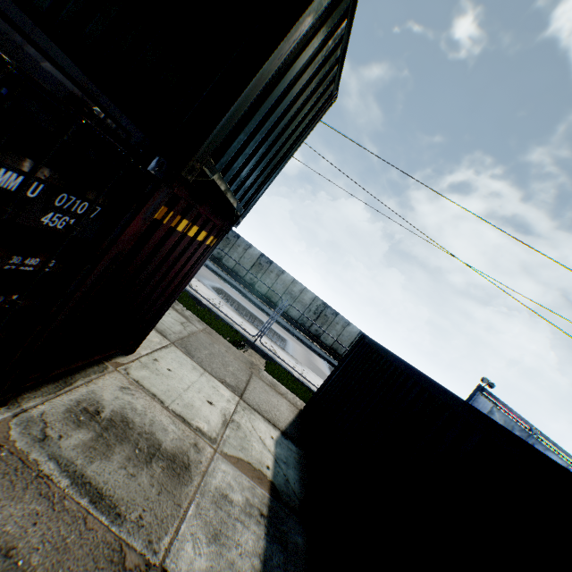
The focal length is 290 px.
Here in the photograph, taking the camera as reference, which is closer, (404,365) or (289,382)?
(404,365)

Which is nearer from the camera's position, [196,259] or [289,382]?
[196,259]

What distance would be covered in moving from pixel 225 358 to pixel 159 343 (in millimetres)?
2275

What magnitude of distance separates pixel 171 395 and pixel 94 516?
235 centimetres

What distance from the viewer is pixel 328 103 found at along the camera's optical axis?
5.04 meters

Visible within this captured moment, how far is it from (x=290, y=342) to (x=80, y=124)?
17687mm

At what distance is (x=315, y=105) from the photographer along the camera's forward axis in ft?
15.1

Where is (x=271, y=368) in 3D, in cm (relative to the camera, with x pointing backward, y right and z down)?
(-1026, -53, 297)

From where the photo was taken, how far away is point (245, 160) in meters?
3.83

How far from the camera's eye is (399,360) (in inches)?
227

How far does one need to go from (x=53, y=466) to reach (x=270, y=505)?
117 inches

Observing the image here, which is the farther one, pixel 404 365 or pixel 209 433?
pixel 404 365

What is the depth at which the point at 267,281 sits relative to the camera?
82.6ft

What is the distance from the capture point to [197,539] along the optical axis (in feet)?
10.2

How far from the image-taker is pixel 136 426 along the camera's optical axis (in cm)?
387

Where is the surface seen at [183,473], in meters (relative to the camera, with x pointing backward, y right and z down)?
(-3.74, -1.34, 2.45)

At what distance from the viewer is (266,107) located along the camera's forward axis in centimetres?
331

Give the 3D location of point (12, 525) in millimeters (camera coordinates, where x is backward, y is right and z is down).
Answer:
(-2223, -2129, 1858)

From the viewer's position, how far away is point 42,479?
2.62 m

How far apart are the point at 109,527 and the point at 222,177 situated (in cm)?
381

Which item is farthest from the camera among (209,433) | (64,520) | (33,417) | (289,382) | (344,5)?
(289,382)

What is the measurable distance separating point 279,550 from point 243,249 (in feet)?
74.9

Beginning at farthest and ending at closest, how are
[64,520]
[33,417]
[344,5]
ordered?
[344,5] → [33,417] → [64,520]
